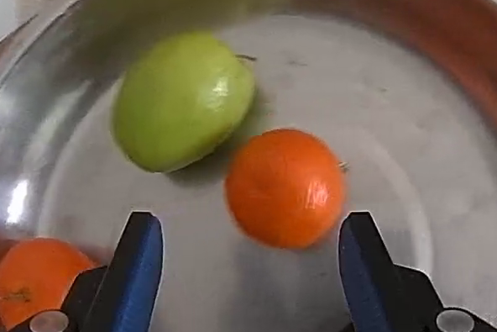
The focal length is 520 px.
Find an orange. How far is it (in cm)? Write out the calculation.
Position in the image: (283, 182)
Endpoints: (229, 172), (343, 204)
Apparent size = √((343 - 229)² + (204 - 172)²) = 118 px
Real size ≈ 3.4 cm
Distance from the camera = focal length · real size / apparent size = 520 · 3.4 / 118 = 15.0 cm
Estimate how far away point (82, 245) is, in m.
0.180
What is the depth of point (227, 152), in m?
0.181
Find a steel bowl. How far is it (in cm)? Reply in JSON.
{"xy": [460, 118], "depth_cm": 16.4}
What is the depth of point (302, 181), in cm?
14.1
